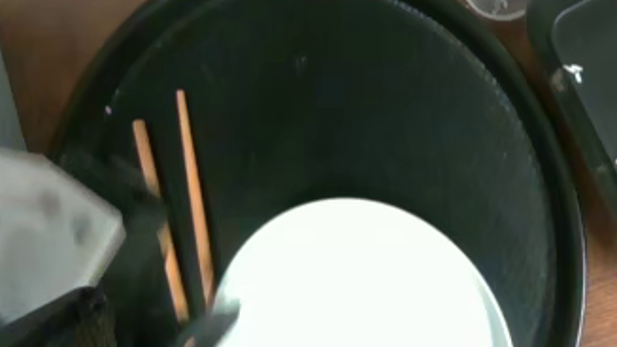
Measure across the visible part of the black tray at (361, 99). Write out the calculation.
True size ≈ 32.7 cm
Edges: (126, 21), (583, 270)
Size in pixels = sqrt((583 - 126)^2 + (270 - 21)^2) = 520 px
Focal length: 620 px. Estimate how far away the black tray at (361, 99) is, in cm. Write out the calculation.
Depth = focal length * true size / size in pixels = 620 * 32.7 / 520 = 39.0 cm
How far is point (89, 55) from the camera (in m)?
0.444
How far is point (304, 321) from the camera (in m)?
0.369
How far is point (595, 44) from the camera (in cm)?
32.7
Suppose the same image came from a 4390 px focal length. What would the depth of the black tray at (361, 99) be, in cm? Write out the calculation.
Depth = focal length * true size / size in pixels = 4390 * 32.7 / 520 = 276.1 cm
